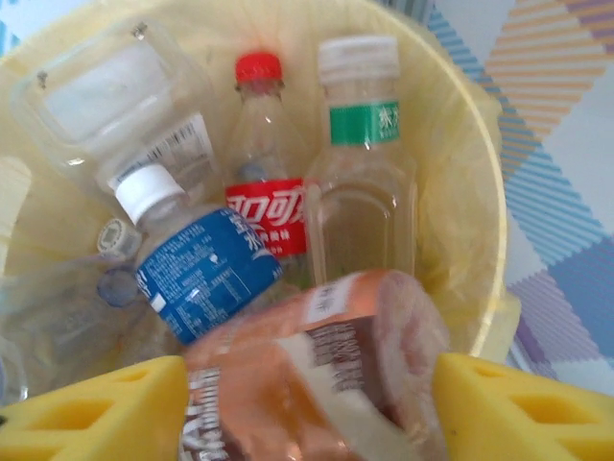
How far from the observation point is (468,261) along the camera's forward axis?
15.8cm

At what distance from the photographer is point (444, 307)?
0.164 metres

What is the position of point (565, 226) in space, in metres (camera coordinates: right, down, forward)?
(0.220, -0.005, 0.312)

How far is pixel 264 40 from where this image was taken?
247 mm

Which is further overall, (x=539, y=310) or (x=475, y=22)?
(x=539, y=310)

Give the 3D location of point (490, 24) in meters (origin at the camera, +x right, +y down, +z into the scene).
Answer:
(0.155, -0.171, 0.307)

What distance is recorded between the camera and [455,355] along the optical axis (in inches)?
3.35

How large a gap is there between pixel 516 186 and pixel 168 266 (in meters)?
0.324

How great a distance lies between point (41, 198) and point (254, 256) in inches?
6.07

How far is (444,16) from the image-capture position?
0.360m

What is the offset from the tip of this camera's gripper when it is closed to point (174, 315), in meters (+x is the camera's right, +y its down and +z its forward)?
(-0.059, 0.002, 0.076)

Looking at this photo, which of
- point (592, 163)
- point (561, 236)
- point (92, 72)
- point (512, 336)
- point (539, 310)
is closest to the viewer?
point (512, 336)

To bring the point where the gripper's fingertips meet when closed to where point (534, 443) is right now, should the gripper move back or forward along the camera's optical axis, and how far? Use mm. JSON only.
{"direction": "back", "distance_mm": 39}

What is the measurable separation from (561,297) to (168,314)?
1.152ft

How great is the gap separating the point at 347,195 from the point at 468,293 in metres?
0.075

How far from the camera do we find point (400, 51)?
185 mm

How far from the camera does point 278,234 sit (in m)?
0.228

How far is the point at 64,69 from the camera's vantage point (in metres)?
0.176

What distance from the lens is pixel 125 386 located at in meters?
0.074

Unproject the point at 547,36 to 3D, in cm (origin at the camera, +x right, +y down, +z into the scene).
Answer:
(17.1, -13.7, 26.1)

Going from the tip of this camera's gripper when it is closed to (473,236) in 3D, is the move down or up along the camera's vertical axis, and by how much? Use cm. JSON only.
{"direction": "up", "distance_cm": 3.3}

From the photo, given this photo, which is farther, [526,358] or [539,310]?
[526,358]

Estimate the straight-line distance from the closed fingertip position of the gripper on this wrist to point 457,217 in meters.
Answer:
0.111

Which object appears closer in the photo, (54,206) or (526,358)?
(54,206)

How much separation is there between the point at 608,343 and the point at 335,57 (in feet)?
1.074

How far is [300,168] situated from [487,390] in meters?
0.190

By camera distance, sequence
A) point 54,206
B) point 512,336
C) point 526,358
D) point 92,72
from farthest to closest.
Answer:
point 526,358 → point 54,206 → point 92,72 → point 512,336
